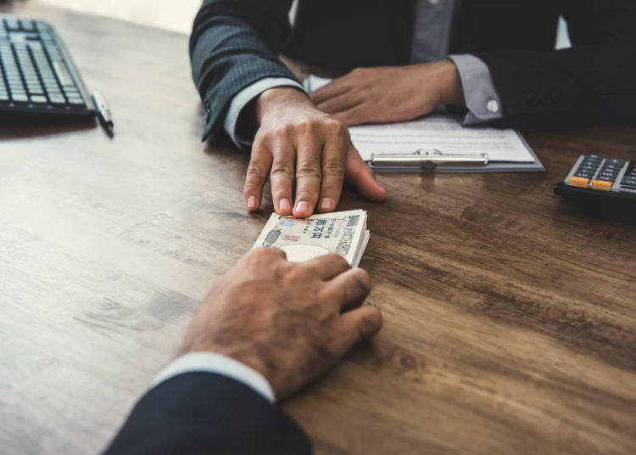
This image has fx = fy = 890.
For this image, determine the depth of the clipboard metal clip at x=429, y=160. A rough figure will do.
88cm.
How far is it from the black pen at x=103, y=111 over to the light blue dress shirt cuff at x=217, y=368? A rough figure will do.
46cm.
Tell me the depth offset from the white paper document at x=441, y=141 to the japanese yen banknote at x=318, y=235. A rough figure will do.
-18cm.
